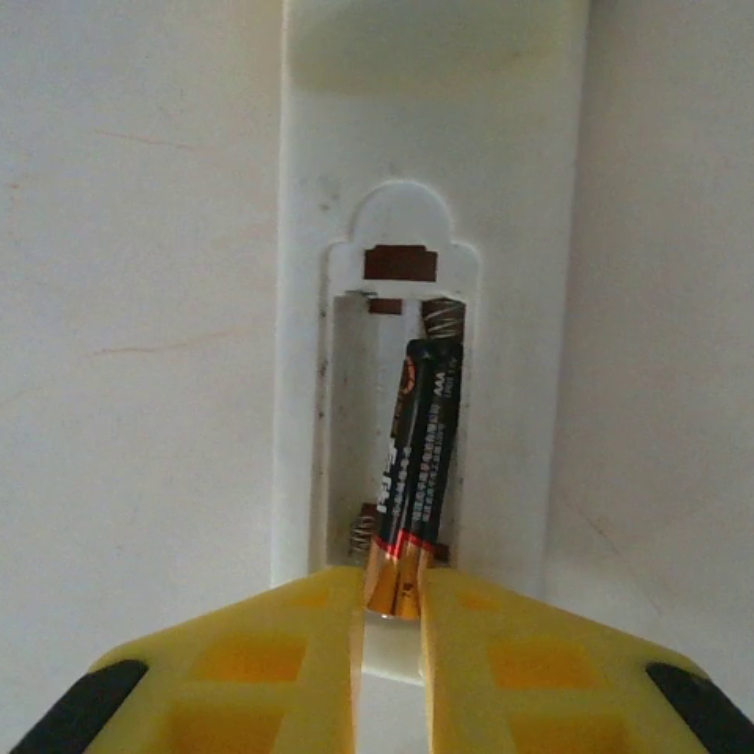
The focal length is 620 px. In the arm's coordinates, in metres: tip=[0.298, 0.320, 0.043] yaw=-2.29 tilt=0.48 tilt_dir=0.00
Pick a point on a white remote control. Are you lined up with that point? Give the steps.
White remote control: pixel (514, 204)
Going straight down, the gripper lands at: (403, 584)
Gap right in the picture ~ 0.015 m
Gap up in the picture ~ 0.059 m
Picture right, in the arm's axes = (cos(yaw), sin(yaw)) = (cos(-2.29), sin(-2.29)) = (-0.659, -0.752)
Picture up, in the arm's axes = (-sin(yaw), cos(yaw)) = (0.752, -0.659)
Move = gap right * picture right + gap up * picture up = 0.015 * (-0.659, -0.752) + 0.059 * (0.752, -0.659) = (0.034, -0.050) m
Goal = tip + move = (0.298, 0.320) + (0.034, -0.050) = (0.332, 0.270) m
Length of the move = sqrt(0.034**2 + (-0.050)**2) = 0.060 m
Lined up (within 0.02 m)? 0.060 >= 0.02, so no
